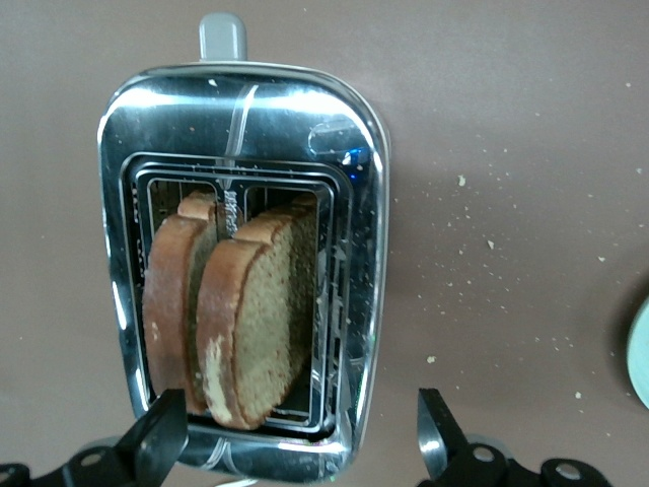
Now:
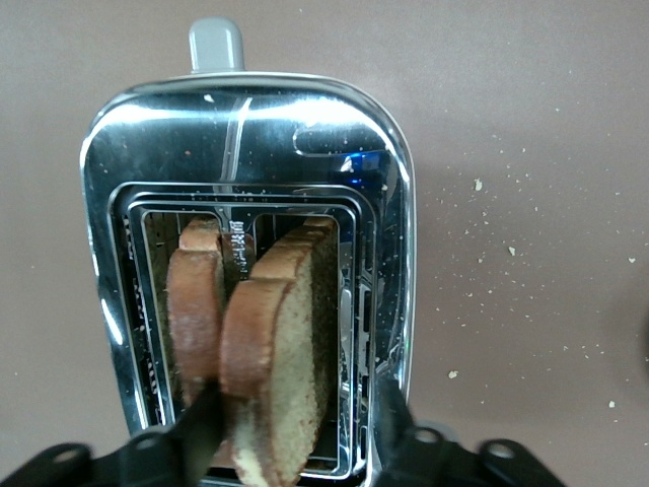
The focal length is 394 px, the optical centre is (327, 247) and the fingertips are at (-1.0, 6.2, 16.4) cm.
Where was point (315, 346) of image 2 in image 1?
[290, 310]
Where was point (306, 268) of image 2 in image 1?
[284, 237]
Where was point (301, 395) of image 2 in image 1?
[271, 348]
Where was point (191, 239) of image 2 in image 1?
[187, 207]
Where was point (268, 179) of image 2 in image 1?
[260, 155]
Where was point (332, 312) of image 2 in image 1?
[311, 284]
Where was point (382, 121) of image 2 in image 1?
[363, 113]
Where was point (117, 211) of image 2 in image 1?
[127, 178]
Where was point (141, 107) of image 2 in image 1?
[154, 87]
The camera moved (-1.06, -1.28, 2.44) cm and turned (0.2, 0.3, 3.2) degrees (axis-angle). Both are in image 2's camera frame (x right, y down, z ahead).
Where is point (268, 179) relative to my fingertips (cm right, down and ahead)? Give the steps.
Match in image 1: (260, 155)
Lens distortion: small
Without the rotation = (260, 155) rotated by (-0.2, -0.3, -3.2) degrees = (253, 160)
Parallax in y = 160 - 179 = -19 px
Pixels from centre = 160 - 247 = -87 px
Depth = (focal length * move down - pixels from centre * move ahead) / parallax = (394 * (-1.28) - (-87) * 2.44) / (-19) = (-504.32 - (-212.28)) / (-19) = -292.04 / (-19) = 15.4 cm
Right of the camera = (x - centre x) * depth / focal length = (268 - 327) * 15.4 / 394 = -2.3 cm
Down from the camera = (y - centre y) * depth / focal length = (179 - 247) * 15.4 / 394 = -2.7 cm
From the fingertips = (right, down, depth) - fingertips = (-2.3, -2.7, 15.4) - (-1.0, 6.2, 16.4) = (-1.3, -8.9, -1.0) cm
Between the fingers? no
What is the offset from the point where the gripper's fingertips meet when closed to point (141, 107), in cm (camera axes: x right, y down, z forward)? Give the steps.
Match in image 1: (154, 87)
Lens distortion: small
Without the rotation = (154, 87) rotated by (-0.2, -0.3, -3.2) degrees = (143, 98)
Parallax in y = 98 - 107 = -9 px, too small to triangulate
Depth: about 15.8 cm
Right of the camera = (x - centre x) * depth / focal length = (141 - 327) * 15.8 / 394 = -7.5 cm
Down from the camera = (y - centre y) * depth / focal length = (107 - 247) * 15.8 / 394 = -5.6 cm
From the fingertips = (right, down, depth) - fingertips = (-7.5, -5.6, 15.8) - (-1.0, 6.2, 16.4) = (-6.5, -11.8, -0.6) cm
Between the fingers? no
